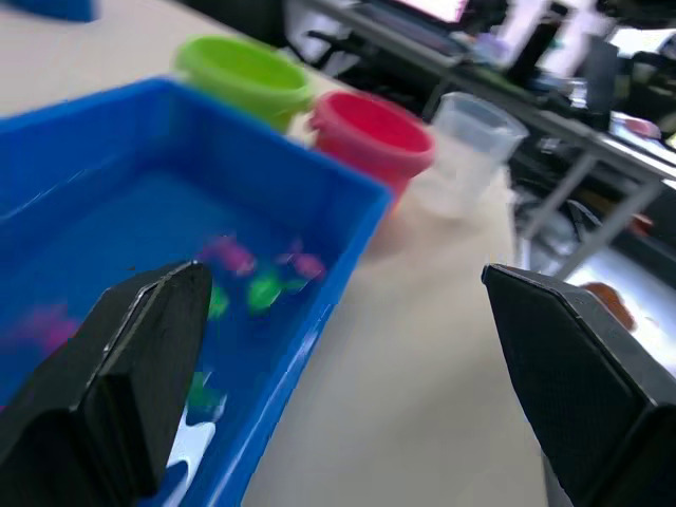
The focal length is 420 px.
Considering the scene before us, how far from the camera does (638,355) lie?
2.43 inches

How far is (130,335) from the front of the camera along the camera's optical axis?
0.062 meters

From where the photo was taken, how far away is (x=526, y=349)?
0.270 feet

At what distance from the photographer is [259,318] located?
24.7 cm

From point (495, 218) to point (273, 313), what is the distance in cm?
38.6

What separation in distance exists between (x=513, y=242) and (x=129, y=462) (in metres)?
0.512

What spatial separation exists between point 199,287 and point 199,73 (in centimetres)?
30.1

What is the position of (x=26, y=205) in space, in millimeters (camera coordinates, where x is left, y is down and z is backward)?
(177, -27, -236)

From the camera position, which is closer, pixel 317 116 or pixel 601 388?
pixel 601 388

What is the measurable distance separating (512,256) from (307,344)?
1.216 ft

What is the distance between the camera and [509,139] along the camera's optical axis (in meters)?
0.478

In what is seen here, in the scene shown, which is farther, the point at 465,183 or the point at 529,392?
the point at 465,183

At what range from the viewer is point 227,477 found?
128mm

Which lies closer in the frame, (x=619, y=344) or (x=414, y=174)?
(x=619, y=344)

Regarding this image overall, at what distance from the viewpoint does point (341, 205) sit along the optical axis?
32.0cm

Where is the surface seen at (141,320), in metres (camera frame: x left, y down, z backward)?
(0.031, 0.011, -0.065)

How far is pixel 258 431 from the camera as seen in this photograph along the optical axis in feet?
0.470
